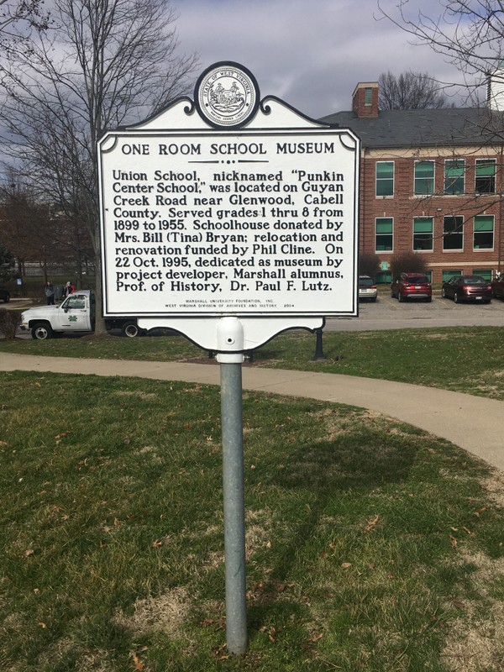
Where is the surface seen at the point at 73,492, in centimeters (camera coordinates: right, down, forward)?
(-138, 121, 460)

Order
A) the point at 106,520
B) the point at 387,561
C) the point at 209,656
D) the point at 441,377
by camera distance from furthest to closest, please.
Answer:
the point at 441,377, the point at 106,520, the point at 387,561, the point at 209,656

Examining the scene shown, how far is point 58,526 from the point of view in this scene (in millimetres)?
4031

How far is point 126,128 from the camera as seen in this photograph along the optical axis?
274cm

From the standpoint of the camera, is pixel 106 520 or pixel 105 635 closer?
pixel 105 635

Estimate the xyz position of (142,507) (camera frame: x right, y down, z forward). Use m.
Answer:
(-0.79, 1.24, 4.30)

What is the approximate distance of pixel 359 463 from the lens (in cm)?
511

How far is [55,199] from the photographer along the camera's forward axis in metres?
17.1

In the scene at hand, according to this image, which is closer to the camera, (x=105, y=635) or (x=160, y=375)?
(x=105, y=635)

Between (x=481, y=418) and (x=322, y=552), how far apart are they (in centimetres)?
366

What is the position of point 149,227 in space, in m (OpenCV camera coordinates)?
(-0.48, -0.51, 2.79)

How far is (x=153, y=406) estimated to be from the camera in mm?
7395

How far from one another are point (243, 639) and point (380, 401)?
5.24 metres

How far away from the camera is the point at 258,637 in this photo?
9.44 ft

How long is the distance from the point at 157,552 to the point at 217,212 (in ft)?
7.00

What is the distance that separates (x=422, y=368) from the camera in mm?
10023

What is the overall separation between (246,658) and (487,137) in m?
8.70

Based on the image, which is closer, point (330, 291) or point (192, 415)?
point (330, 291)

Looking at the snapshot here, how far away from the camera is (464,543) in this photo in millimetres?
3678

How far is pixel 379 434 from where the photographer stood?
19.7ft

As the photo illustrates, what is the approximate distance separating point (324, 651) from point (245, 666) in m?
0.37

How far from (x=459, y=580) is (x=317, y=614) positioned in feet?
2.83

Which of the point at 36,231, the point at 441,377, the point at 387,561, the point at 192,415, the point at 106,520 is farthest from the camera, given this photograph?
the point at 36,231
